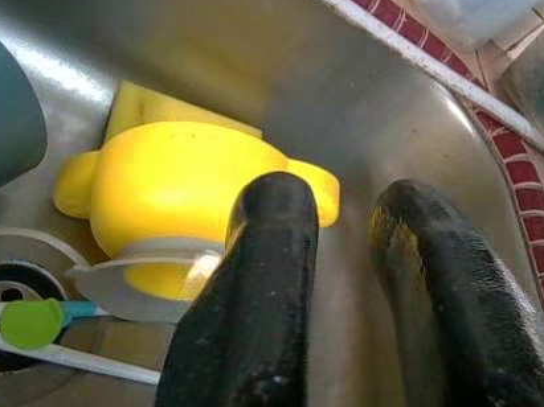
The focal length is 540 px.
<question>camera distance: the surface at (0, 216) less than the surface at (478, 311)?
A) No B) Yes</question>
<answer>A</answer>
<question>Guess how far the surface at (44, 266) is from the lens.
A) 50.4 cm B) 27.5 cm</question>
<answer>B</answer>
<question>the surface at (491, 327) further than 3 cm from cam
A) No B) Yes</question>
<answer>B</answer>
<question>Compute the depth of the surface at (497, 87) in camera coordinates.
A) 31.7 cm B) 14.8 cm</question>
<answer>A</answer>
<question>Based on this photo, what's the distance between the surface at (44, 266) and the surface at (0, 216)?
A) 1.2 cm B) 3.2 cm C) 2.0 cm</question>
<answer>B</answer>
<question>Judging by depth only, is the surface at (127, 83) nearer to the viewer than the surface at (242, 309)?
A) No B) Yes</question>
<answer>A</answer>
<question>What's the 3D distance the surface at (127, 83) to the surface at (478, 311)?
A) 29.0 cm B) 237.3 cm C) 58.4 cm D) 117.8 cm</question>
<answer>A</answer>
